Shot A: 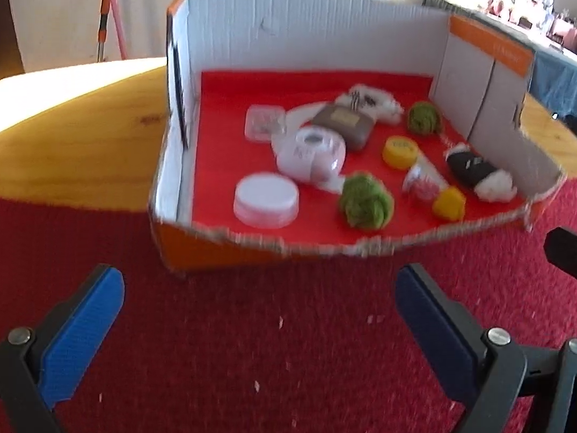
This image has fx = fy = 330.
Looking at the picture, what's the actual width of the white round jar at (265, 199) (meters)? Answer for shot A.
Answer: 0.038 meters
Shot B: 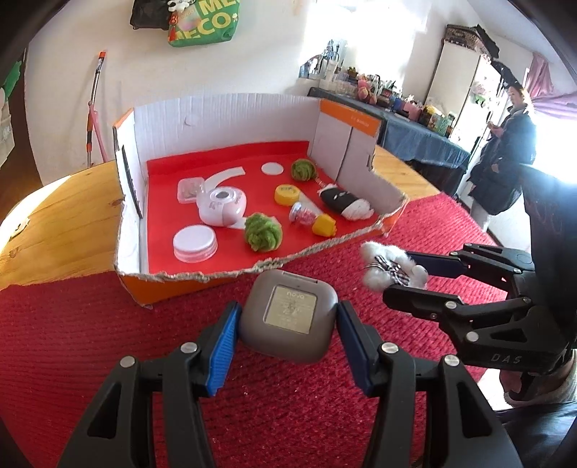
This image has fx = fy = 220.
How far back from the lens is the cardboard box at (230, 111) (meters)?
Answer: 0.253 meters
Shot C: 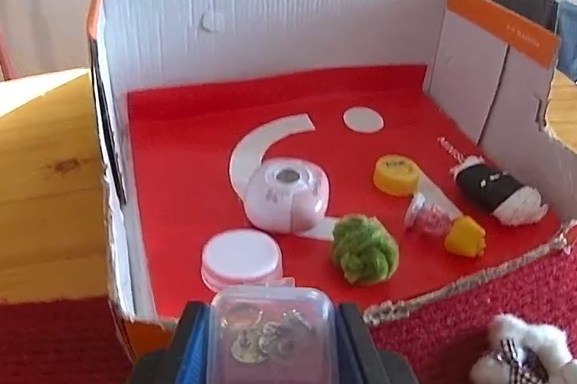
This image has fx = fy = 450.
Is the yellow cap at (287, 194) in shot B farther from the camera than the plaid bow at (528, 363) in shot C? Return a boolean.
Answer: true
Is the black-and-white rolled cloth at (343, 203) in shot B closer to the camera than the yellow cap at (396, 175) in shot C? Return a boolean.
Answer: true
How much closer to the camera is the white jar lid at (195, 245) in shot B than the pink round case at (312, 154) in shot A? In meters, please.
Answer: 0.042 meters
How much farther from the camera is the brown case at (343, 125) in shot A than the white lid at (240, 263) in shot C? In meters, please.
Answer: 0.047 meters
